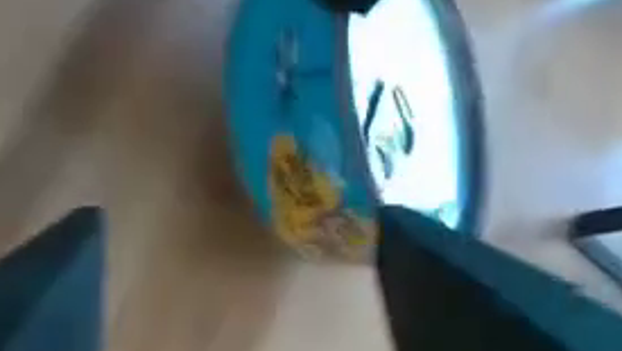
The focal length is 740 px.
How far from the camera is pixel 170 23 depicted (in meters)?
0.203

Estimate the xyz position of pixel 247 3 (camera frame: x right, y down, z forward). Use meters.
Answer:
(-0.015, -0.040, 0.168)

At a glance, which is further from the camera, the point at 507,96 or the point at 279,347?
the point at 507,96

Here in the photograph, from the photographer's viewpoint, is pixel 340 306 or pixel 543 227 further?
pixel 543 227

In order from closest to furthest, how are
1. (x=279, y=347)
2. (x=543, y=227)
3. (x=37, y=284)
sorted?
(x=37, y=284) < (x=279, y=347) < (x=543, y=227)

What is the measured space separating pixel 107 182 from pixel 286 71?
5.6 centimetres

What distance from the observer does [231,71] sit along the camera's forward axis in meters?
0.169

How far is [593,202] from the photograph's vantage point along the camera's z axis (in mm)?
326

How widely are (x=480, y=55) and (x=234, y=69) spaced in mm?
156

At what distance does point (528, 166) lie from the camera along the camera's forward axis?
302mm

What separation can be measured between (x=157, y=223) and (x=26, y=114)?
0.044 m

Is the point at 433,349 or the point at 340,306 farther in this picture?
the point at 340,306

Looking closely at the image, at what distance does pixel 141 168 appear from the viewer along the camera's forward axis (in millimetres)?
187

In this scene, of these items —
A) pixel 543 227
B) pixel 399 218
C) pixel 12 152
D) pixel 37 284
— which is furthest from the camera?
pixel 543 227

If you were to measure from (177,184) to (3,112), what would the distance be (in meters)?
0.050

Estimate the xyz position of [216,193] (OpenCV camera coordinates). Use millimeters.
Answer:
(-26, 5, 201)

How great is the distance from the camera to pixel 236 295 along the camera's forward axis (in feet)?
0.653

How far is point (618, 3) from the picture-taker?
38.7 cm

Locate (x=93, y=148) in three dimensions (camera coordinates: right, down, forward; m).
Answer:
(-0.055, -0.007, 0.179)

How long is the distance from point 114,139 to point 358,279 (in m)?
0.088

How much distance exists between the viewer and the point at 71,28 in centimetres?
18.1

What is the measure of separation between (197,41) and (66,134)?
2.05 inches

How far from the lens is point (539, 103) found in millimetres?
318
